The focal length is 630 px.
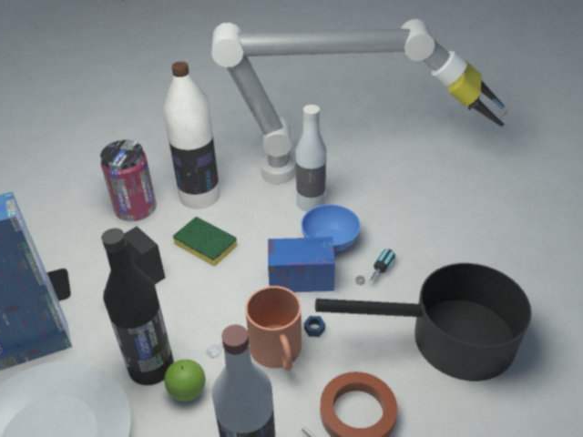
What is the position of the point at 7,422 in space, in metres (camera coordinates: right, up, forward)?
(-0.436, -0.314, 0.956)

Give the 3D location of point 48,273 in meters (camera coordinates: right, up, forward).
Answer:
(-0.458, -0.104, 1.176)

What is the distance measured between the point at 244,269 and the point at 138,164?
288 millimetres

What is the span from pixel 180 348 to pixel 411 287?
1.391 ft

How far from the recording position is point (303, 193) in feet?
4.164

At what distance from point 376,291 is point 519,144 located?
56.9 centimetres

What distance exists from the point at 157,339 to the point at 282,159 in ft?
1.751

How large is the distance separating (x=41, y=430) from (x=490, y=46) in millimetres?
1496

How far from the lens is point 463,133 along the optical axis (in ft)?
4.891

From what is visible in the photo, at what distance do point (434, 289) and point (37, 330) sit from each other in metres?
0.658

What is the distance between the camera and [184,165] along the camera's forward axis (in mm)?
1235

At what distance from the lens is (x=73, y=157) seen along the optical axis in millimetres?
1453

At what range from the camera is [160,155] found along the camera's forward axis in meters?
1.452

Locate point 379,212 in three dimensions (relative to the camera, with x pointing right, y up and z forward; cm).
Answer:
(18.0, 1.2, 129.6)

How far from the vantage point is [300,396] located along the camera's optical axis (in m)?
0.988

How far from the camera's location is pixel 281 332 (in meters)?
0.964

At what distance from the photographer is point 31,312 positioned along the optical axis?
3.200ft

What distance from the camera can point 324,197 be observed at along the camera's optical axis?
4.254 feet
